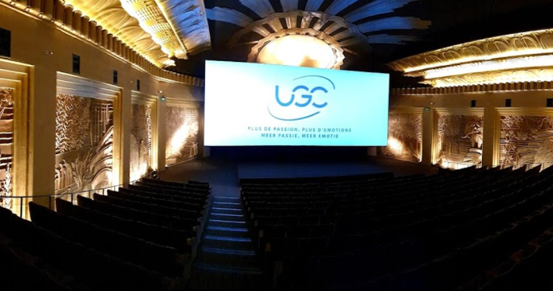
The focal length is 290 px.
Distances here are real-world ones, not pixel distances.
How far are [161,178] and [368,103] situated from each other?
8.85m

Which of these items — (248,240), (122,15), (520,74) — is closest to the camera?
(248,240)

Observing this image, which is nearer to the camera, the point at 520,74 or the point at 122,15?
the point at 122,15

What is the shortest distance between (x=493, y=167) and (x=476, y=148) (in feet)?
6.67

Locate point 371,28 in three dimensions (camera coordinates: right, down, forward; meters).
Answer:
(4.01, -4.89, 11.66)

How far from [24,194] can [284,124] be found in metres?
8.16

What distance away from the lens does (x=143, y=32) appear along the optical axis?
27.0 ft

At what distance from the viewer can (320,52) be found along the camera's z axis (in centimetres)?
1296

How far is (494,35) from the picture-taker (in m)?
9.04

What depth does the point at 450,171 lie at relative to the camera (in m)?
10.2

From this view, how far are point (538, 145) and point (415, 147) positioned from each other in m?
5.12

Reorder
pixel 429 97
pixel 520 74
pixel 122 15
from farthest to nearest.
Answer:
pixel 429 97
pixel 520 74
pixel 122 15

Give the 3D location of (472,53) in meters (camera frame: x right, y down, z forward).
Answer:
(7.69, -3.61, 10.46)

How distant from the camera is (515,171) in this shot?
26.8 feet

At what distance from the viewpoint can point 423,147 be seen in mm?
13959

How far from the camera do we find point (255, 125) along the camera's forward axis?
11696mm

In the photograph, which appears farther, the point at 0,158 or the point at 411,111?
the point at 411,111

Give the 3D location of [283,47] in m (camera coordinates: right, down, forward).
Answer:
(0.39, -4.32, 12.72)

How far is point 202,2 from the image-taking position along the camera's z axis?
8.04 meters

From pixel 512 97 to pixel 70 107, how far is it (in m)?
14.3

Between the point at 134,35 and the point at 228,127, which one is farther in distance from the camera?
the point at 228,127

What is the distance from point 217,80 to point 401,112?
9.84m

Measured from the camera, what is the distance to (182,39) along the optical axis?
10195mm
